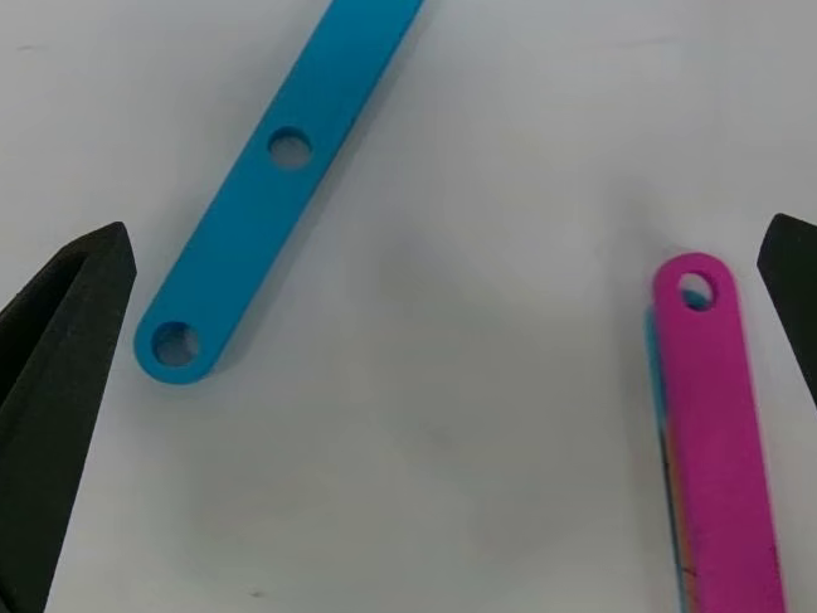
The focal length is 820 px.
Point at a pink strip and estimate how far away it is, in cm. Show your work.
Pixel: (716, 462)
Edges: (677, 492), (766, 479)
Span in pixels = √((766 − 677)² + (492 − 479)²) = 90 px
True span ≈ 2.1 cm
Depth = focal length × true span ÷ span in pixels = 820 × 2.1 ÷ 90 = 19.1 cm
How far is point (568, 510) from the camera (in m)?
0.191
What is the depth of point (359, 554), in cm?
18.3
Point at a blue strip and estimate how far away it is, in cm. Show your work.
Pixel: (236, 242)
Edges: (248, 142), (318, 184)
Span in pixels = √((318 − 248)² + (184 − 142)²) = 82 px
True span ≈ 1.9 cm
Depth = focal length × true span ÷ span in pixels = 820 × 1.9 ÷ 82 = 19.0 cm
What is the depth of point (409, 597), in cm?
18.3
